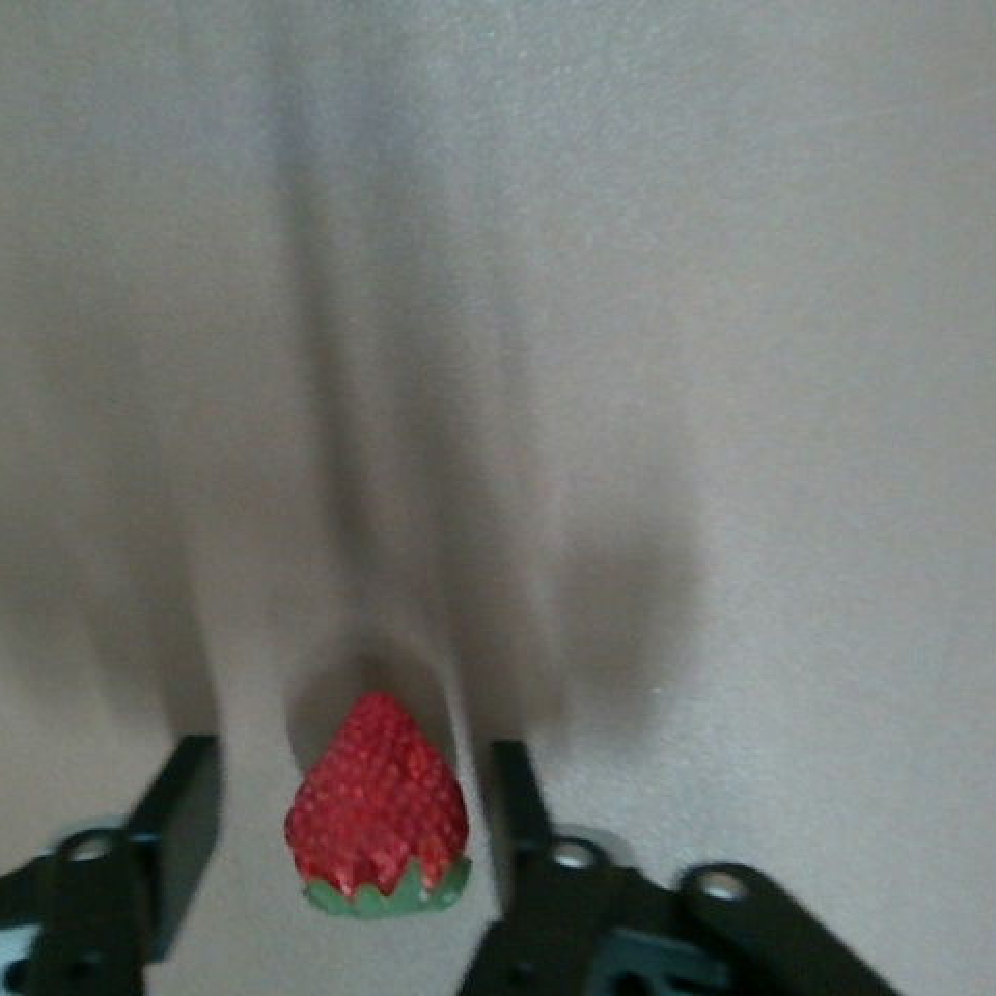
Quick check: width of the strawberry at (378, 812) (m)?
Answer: 0.029
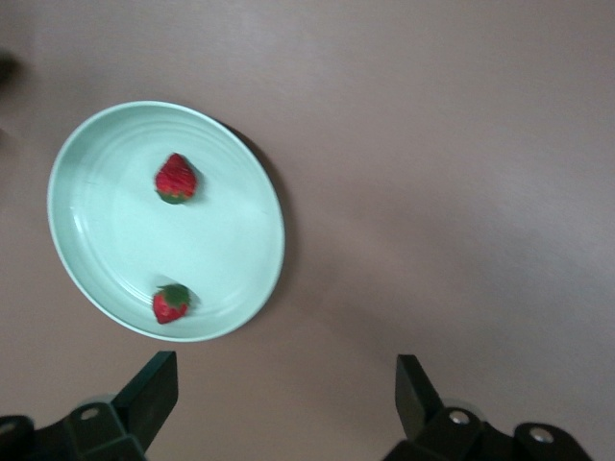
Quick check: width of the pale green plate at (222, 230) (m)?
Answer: 0.199
